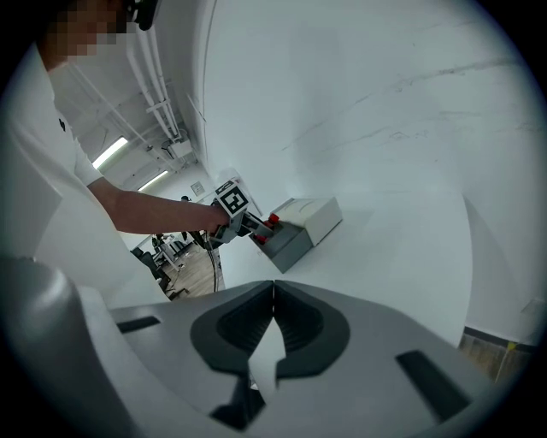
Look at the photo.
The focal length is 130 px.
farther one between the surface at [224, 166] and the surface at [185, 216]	surface at [224, 166]
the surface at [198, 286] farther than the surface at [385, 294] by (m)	1.57
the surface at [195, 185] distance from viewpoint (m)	4.11
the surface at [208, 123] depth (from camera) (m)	1.28
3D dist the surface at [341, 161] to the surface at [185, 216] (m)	0.52
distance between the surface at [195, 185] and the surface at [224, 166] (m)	3.10
